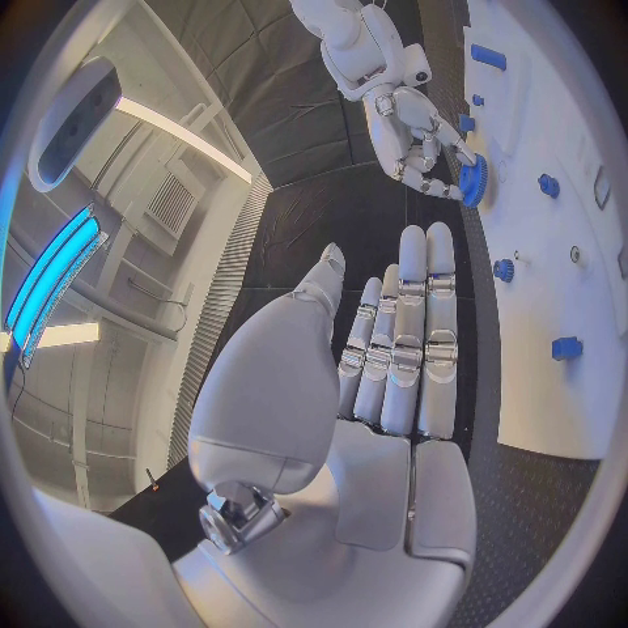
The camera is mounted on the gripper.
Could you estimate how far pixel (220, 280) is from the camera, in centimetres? Measured from the camera, pixel (220, 280) is 154.7 centimetres away.
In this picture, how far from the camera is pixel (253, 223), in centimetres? Relative to the camera, pixel (253, 223) sits at a depth of 148.7 centimetres.
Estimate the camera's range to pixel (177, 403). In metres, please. Relative to the camera, pixel (177, 403) sits at a depth of 1.365 metres.
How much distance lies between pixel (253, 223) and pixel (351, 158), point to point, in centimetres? The Euclidean distance from pixel (253, 223) to pixel (351, 158) measures 96.0 centimetres.
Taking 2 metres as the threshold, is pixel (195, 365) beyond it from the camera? no
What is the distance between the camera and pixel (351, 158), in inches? From the lens, pixel (351, 158) is about 39.3 inches away.
